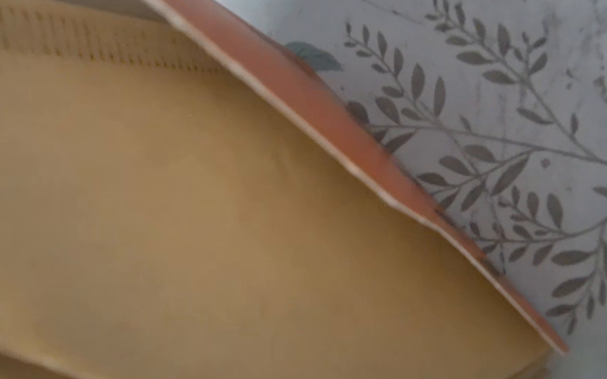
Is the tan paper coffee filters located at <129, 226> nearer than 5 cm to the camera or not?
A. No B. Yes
A.
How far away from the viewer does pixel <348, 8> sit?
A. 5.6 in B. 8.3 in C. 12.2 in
A.
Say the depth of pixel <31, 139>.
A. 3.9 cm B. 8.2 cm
B.
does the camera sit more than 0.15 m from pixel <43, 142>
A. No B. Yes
A.
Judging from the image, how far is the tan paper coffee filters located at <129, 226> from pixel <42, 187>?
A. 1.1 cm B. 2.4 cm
A.
